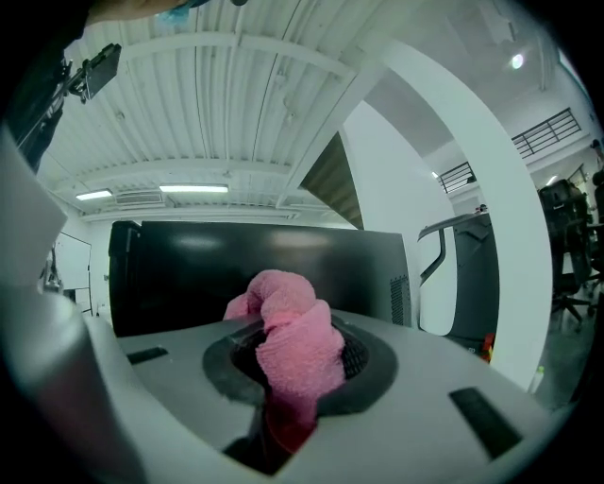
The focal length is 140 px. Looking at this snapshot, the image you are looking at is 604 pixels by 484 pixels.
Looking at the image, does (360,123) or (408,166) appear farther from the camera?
(408,166)

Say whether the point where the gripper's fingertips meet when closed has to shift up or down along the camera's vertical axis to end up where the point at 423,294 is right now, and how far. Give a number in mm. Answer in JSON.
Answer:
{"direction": "down", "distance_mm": 393}

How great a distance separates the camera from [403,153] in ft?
6.173

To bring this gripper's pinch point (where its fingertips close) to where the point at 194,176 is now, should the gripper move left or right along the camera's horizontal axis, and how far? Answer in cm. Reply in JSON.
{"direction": "left", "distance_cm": 195.0}

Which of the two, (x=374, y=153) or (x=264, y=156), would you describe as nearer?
(x=374, y=153)

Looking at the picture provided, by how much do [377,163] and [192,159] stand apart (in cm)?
264.4

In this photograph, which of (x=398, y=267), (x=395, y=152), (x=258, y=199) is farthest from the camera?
(x=258, y=199)

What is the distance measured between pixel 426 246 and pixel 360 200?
683mm

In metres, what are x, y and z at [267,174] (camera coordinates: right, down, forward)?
(-0.555, -1.117, 2.280)

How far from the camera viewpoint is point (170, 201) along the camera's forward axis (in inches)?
105.15

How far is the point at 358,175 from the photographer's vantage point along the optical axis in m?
1.226

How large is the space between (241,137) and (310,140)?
95.3 cm

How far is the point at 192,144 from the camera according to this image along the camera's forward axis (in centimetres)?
152.6

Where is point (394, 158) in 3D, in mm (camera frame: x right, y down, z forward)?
(1354, -1165, 1657)

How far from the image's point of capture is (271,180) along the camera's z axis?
271.7cm

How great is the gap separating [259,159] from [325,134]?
3.849 ft

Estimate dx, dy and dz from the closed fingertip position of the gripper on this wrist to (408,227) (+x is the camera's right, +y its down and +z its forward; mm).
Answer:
(1192, -191, 1240)

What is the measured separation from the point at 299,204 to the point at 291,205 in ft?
0.701

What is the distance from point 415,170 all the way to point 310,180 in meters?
1.900

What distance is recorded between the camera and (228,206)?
3.316 metres

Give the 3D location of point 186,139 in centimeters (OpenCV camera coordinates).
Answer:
(-156.9, -138.7, 141.2)

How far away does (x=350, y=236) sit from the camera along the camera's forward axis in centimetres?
17.7

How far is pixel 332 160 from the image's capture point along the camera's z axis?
2013 millimetres

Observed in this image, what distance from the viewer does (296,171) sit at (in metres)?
2.175

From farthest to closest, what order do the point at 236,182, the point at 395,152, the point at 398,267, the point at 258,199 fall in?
1. the point at 258,199
2. the point at 236,182
3. the point at 395,152
4. the point at 398,267

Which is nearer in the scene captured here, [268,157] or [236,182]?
[268,157]

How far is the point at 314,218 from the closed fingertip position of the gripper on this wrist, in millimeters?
4288
